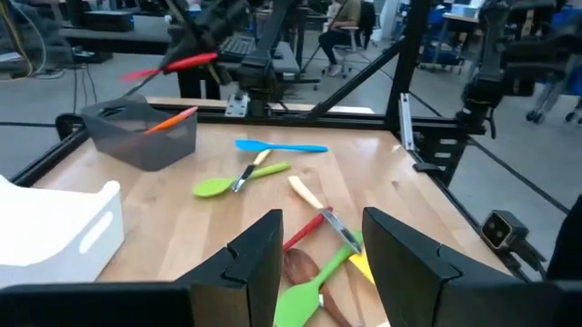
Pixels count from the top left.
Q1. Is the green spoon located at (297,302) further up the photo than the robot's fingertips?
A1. no

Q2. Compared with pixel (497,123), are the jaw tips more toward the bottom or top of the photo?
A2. bottom

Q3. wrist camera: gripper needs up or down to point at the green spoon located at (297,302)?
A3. down

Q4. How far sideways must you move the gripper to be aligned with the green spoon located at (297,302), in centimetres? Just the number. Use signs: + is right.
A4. -0.6

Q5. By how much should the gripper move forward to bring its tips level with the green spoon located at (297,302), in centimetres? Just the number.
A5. 15.3

